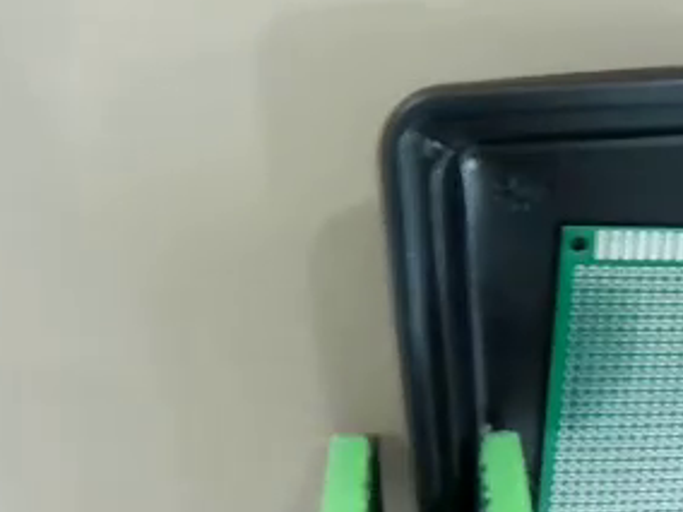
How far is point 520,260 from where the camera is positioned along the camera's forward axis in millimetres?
153

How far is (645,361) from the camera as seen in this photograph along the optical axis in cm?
15.6

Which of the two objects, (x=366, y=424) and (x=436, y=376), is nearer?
(x=436, y=376)

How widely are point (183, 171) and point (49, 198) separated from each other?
2.8cm

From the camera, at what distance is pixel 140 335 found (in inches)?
6.49

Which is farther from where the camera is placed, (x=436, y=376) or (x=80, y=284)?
(x=80, y=284)

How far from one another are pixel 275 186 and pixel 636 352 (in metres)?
0.074

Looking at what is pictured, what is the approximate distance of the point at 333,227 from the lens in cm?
15.5

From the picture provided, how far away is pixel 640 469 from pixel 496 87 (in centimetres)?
9.0

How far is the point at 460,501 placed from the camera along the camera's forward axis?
14.3cm

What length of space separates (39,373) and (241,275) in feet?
0.162

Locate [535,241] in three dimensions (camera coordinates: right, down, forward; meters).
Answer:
(0.034, -0.002, 0.152)

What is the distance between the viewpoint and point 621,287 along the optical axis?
6.01 inches

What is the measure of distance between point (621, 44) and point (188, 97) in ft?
0.252

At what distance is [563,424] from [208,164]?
8.3cm

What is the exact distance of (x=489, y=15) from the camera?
5.59 inches

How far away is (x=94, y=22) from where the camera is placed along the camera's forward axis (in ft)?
0.487

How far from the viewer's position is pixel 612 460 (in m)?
0.163

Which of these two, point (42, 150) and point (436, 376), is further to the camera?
point (42, 150)

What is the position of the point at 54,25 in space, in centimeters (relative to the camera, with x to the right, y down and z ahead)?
(-5.3, -4.2, 14.9)

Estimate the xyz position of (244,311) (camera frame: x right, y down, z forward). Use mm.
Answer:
(-18, 10, 161)
